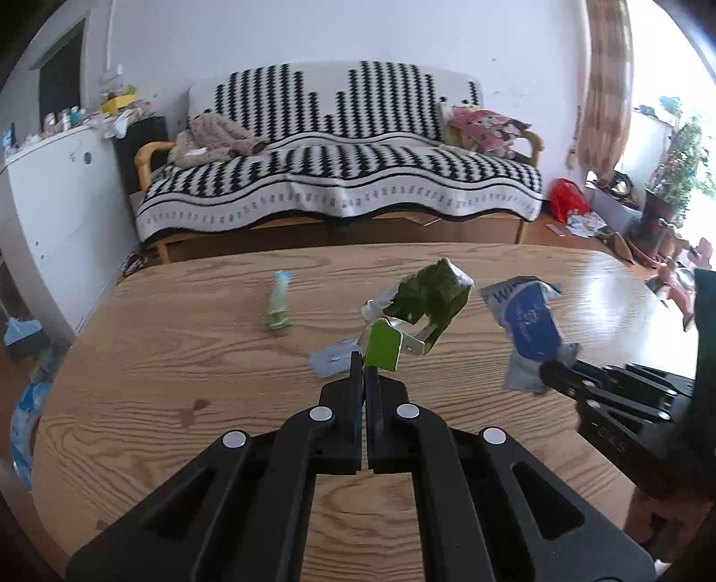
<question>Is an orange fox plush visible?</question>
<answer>no</answer>
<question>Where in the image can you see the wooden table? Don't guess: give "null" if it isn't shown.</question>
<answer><178, 349></answer>
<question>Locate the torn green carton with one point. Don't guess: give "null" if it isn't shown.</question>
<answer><429, 300></answer>
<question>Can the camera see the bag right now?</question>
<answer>yes</answer>
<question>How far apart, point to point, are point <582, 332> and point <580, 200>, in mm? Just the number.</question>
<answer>2189</answer>
